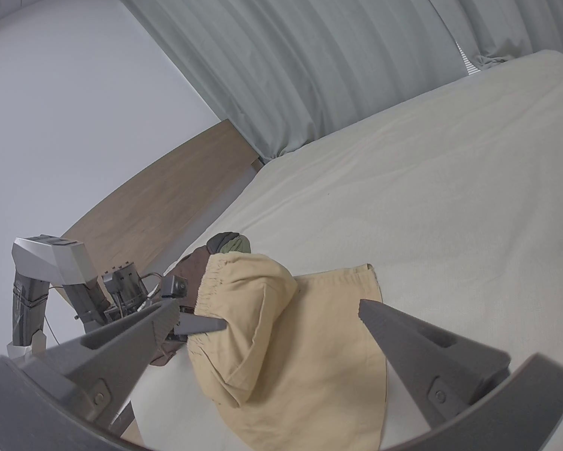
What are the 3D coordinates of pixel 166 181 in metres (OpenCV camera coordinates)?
(-0.648, -0.238, 0.962)

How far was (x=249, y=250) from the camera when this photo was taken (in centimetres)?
56.8

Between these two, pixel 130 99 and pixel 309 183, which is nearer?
pixel 309 183

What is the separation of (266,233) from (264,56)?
3.534ft

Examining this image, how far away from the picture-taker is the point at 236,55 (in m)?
0.939

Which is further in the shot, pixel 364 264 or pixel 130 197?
pixel 130 197

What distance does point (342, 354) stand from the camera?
22.0 cm

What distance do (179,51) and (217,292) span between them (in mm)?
1664

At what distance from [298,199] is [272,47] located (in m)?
0.951

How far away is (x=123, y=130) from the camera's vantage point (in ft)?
2.776

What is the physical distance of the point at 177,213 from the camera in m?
0.985

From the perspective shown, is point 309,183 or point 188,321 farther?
point 309,183

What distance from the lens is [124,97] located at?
0.838 metres

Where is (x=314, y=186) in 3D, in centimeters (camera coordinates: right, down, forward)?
(11.2, -13.0, 63.9)

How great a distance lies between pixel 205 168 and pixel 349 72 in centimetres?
102.0

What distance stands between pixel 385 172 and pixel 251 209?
0.557 meters

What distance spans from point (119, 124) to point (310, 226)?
1233 mm

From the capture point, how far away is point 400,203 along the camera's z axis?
34.7cm

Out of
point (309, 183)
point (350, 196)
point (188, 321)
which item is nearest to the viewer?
point (188, 321)

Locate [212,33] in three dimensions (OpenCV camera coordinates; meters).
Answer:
(-0.435, -1.235, 0.854)

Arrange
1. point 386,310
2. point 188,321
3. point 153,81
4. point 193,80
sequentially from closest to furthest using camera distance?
point 386,310, point 188,321, point 153,81, point 193,80

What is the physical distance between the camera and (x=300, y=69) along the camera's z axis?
924 millimetres

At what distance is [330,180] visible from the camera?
607 millimetres
